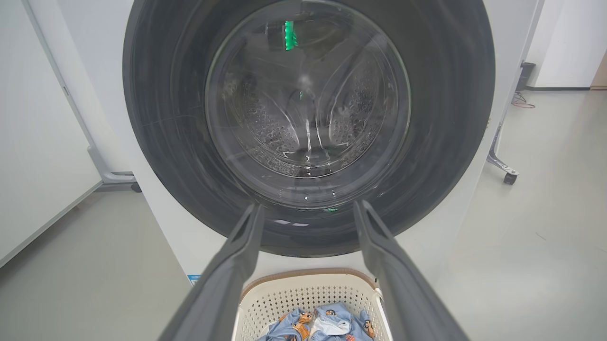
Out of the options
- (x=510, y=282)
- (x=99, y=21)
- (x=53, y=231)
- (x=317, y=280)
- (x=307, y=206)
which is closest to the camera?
(x=99, y=21)

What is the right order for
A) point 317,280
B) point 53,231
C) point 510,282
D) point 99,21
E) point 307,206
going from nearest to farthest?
1. point 99,21
2. point 307,206
3. point 317,280
4. point 510,282
5. point 53,231

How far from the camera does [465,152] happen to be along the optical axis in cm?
32.3

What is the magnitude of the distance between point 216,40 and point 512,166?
1.40 meters

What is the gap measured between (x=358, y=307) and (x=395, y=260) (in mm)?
510

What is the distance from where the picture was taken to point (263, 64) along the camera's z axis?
0.32m

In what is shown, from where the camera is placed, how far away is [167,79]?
287 mm

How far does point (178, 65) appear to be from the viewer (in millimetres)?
283

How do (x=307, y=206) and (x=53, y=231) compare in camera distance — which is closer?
(x=307, y=206)

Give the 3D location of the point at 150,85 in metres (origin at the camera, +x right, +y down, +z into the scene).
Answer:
(-0.190, -0.120, 0.284)

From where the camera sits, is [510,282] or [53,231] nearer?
[510,282]

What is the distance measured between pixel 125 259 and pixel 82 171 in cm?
44.7

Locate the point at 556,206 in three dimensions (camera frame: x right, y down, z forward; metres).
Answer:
(0.965, 0.094, 0.831)

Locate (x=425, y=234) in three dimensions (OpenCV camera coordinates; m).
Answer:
(0.245, 0.107, 0.461)

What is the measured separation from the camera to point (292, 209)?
1.352 ft

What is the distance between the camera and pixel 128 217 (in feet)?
2.91

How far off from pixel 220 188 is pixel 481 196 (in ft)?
3.29

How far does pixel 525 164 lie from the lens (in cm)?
110.8

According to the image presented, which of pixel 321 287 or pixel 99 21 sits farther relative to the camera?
pixel 321 287

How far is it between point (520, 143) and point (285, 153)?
63.18 inches

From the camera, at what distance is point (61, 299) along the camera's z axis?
0.60 meters

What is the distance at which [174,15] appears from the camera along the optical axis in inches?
9.74

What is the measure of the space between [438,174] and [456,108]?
3.83 inches
